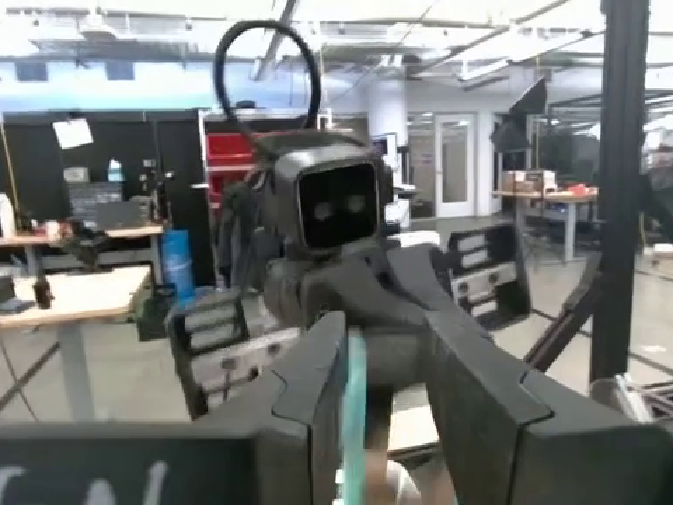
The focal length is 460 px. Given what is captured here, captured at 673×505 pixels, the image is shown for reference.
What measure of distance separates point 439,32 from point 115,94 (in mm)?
3383

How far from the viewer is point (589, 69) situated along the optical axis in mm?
4857

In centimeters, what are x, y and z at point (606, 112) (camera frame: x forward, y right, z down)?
(48.8, 29.5, -15.2)

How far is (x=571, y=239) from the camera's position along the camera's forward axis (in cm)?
481.9

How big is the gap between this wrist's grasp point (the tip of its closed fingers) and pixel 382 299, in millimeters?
67

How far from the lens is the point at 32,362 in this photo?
2871 millimetres

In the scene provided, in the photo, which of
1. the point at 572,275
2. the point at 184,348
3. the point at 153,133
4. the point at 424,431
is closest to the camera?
the point at 184,348

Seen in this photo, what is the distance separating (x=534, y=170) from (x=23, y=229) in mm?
4916

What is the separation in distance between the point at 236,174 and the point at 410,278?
397.2 cm

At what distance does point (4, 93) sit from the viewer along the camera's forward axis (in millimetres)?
4346

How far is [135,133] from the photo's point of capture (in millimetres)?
3975

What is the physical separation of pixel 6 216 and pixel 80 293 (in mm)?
2443

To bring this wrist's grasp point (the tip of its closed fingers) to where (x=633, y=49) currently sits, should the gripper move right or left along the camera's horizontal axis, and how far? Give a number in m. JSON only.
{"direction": "right", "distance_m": 0.299}

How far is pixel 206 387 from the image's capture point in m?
0.186

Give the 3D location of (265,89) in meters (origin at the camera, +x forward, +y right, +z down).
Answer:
(4.843, -0.748, -1.731)

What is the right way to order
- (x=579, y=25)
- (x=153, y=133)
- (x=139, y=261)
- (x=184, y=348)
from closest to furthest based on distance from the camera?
(x=184, y=348) → (x=139, y=261) → (x=153, y=133) → (x=579, y=25)

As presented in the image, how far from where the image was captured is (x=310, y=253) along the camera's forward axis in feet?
0.725

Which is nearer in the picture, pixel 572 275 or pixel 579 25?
pixel 572 275

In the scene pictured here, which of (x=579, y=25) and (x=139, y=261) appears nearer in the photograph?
(x=139, y=261)

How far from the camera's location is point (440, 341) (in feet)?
0.291

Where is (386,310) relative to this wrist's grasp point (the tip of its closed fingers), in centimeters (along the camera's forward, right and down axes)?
(6.0, 0.6, 0.2)

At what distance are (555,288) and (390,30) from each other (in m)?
3.072

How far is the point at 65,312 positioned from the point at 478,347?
5.763ft

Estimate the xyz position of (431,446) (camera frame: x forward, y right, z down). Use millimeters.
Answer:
(564, 119, 245)

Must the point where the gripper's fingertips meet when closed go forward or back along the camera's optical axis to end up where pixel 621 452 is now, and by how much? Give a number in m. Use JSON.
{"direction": "back", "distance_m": 0.068}

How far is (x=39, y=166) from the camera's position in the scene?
3815 millimetres
